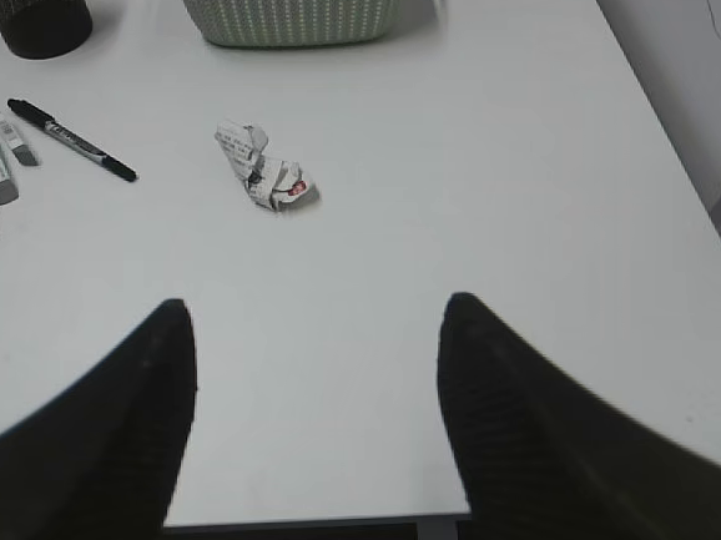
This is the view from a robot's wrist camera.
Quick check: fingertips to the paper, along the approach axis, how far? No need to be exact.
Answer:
0.30 m
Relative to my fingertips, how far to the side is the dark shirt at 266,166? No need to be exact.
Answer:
dark shirt not found
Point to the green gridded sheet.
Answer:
not in this picture
